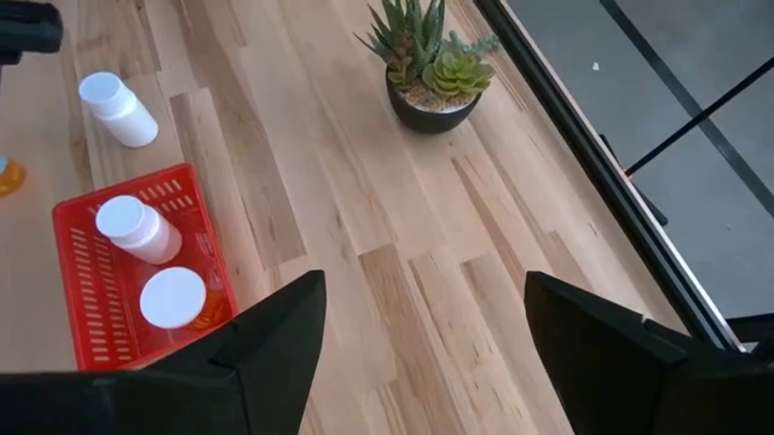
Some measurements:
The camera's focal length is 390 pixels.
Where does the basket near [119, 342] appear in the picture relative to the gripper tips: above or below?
The basket near [119, 342] appears below the gripper tips in the picture.

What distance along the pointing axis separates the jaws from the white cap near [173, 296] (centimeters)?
Looking down the gripper's axis, the fingertips are behind the white cap near [173, 296] by 15.6 centimeters.

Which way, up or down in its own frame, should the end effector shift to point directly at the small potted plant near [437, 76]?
In the end effector's frame, pointing straight at the small potted plant near [437, 76] requires the gripper to move up.

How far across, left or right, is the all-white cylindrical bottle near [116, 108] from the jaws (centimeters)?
The lateral shift required before the jaws line up with the all-white cylindrical bottle near [116, 108] is 26.5 centimeters to the left.

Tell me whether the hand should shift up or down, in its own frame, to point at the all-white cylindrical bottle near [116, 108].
To aim directly at the all-white cylindrical bottle near [116, 108], the end effector must shift, in its own frame, up.

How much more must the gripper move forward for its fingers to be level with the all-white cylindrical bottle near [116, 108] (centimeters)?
The gripper's remaining advance to be level with the all-white cylindrical bottle near [116, 108] is 27.5 centimeters.

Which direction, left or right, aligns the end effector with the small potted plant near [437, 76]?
With the gripper as reference, the small potted plant near [437, 76] sits to the right.

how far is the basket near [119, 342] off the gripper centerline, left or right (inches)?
The side offset from the fingertips to the basket near [119, 342] works out to 9.3 inches to the left.

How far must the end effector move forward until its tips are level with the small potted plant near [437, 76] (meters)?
Ignoring sideways offset, the small potted plant near [437, 76] is ahead of the fingertips along the gripper's pointing direction by 0.312 meters.

